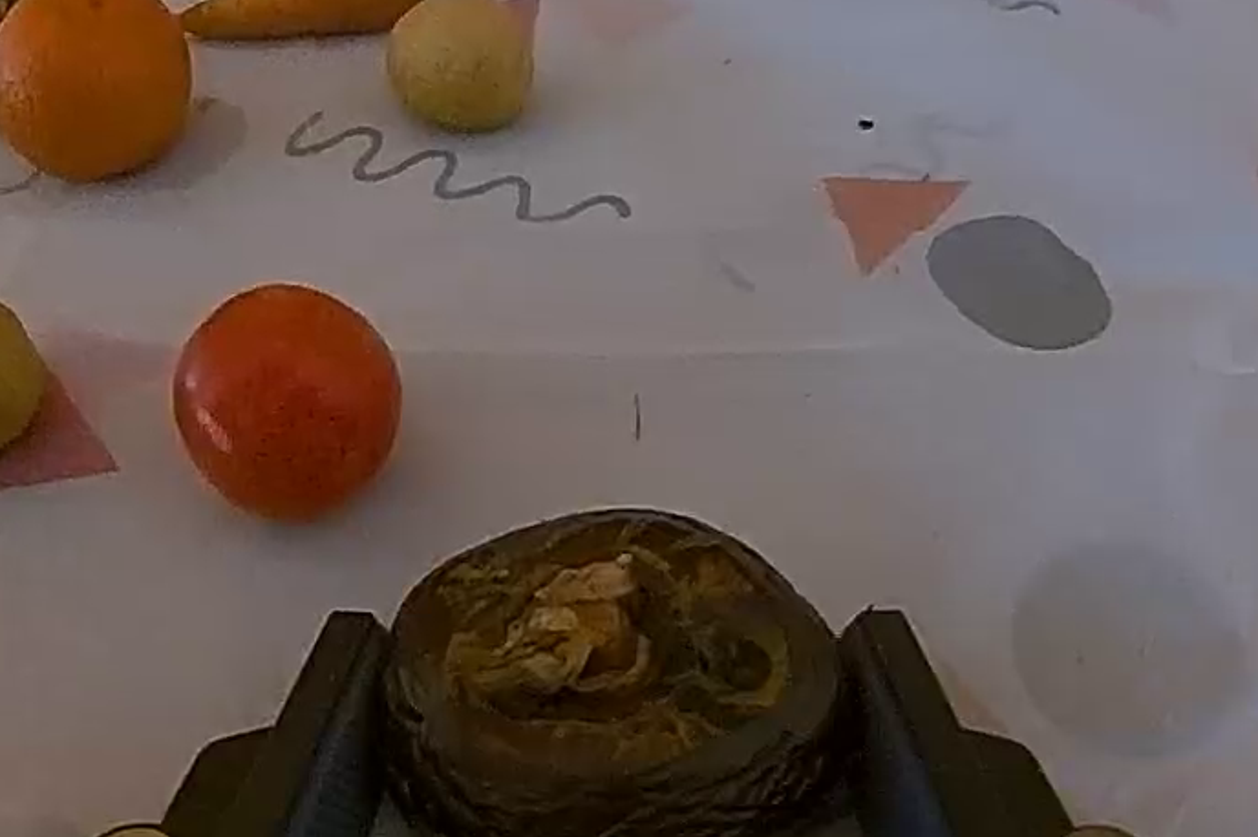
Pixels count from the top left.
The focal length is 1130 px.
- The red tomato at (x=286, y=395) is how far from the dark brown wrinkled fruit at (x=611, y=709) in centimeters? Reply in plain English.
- Straight-line distance, the dark brown wrinkled fruit at (x=611, y=709) to the red tomato at (x=286, y=395): 5.6 centimeters.
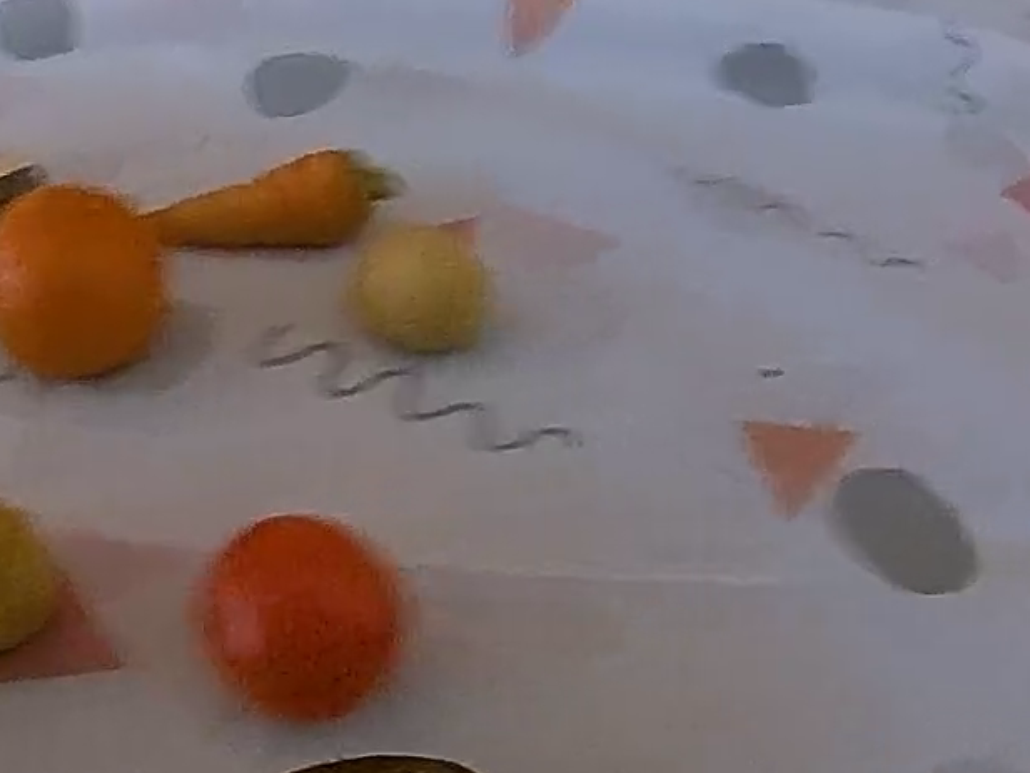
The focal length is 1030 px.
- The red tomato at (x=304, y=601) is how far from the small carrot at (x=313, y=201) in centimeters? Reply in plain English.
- Straight-line distance, the small carrot at (x=313, y=201) to the red tomato at (x=304, y=601): 11.4 centimeters.
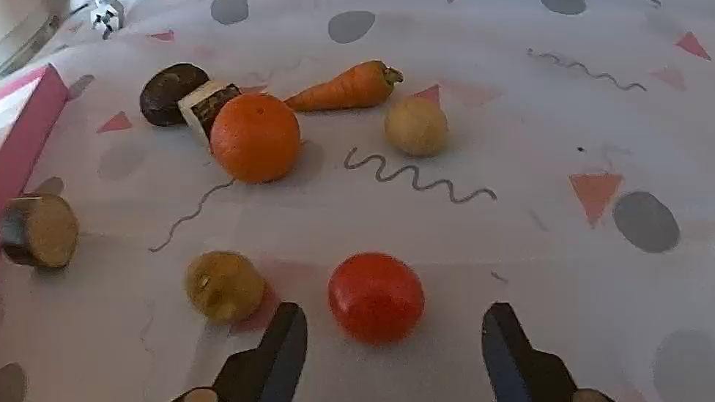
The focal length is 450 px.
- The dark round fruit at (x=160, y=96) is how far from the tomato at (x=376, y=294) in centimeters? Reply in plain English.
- Straight-line distance, the tomato at (x=376, y=294) to the dark round fruit at (x=160, y=96): 17.1 centimeters.
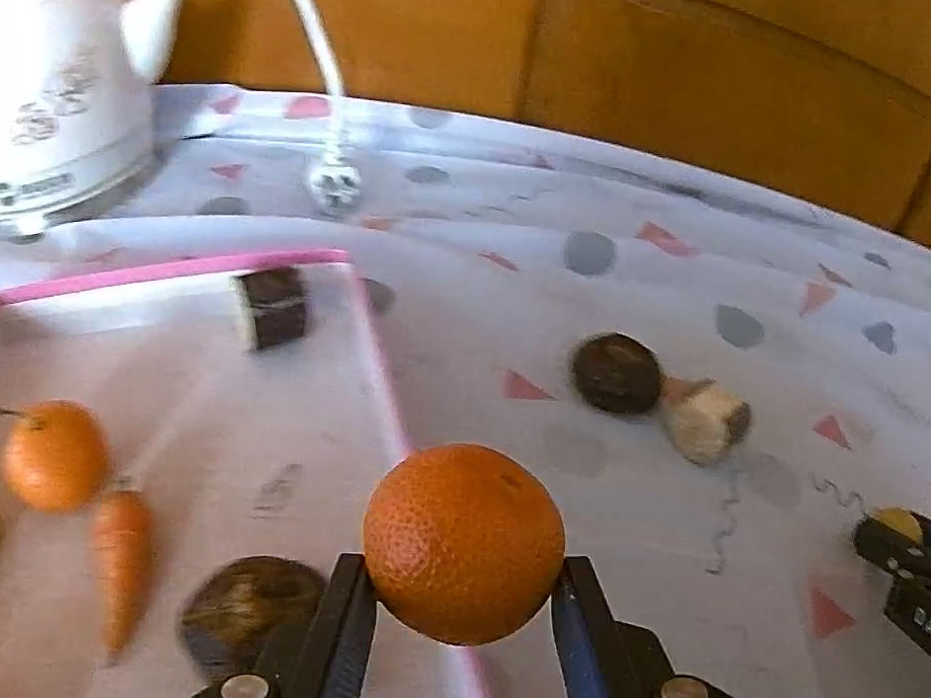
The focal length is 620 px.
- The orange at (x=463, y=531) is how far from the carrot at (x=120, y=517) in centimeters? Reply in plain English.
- Straight-line distance, the carrot at (x=120, y=517) to the orange at (x=463, y=531): 13.3 centimeters.
